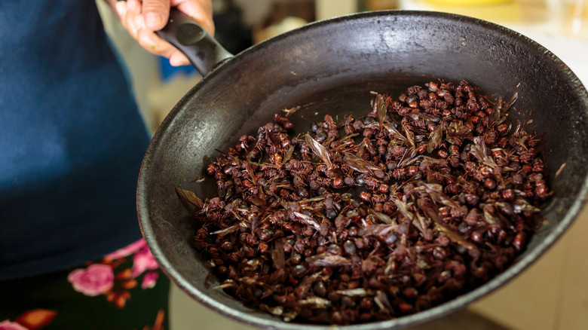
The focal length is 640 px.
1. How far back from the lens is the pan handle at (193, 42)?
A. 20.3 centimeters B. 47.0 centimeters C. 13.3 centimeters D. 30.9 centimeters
B
